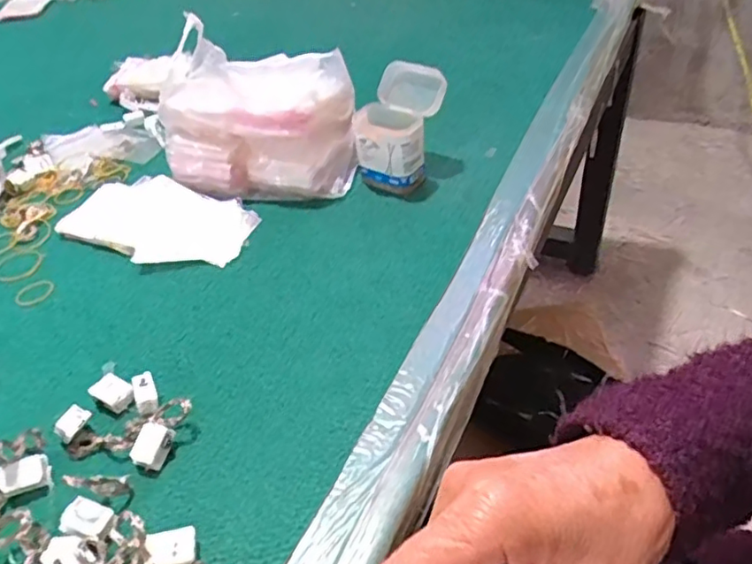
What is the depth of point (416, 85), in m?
0.60
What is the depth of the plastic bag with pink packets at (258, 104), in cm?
61.6
